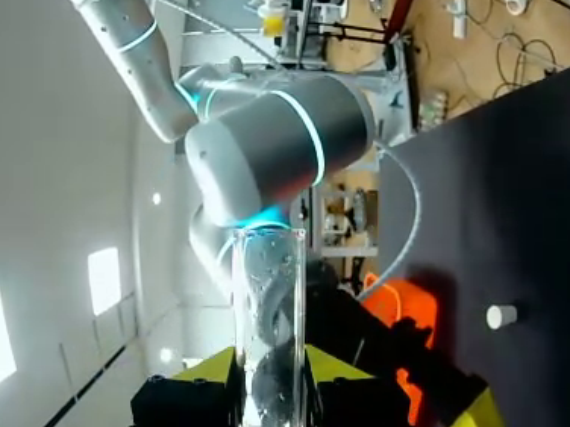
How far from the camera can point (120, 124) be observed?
3.260 m

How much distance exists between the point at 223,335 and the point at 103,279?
296.9 centimetres

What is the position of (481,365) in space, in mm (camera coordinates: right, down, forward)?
(221, 165, 280)

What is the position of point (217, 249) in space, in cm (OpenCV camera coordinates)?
(-7.1, 3.8, 33.5)

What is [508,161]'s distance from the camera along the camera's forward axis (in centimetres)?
26.2

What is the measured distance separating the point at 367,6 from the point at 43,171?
3.278 metres

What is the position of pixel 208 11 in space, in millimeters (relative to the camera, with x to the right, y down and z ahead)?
(-1408, -3923, 5193)

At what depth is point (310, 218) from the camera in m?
1.740

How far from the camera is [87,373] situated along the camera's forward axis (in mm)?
2259

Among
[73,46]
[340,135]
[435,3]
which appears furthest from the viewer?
[73,46]

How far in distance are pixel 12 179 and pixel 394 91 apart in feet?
8.769

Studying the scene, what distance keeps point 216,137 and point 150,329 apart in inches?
167.65

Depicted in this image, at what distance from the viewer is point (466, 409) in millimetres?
125

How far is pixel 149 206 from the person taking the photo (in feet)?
13.161

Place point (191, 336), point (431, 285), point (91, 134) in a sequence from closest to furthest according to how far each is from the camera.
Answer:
1. point (431, 285)
2. point (91, 134)
3. point (191, 336)

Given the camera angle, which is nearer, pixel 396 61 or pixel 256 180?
pixel 256 180

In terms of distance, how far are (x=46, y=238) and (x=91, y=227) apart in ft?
2.436

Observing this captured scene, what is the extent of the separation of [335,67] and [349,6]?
1.040m

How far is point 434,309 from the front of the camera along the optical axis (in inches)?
15.48

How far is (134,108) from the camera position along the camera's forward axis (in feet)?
11.841

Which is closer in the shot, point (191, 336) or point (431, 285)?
point (431, 285)

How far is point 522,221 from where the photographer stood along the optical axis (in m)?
0.243

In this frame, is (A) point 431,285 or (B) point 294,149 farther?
(A) point 431,285
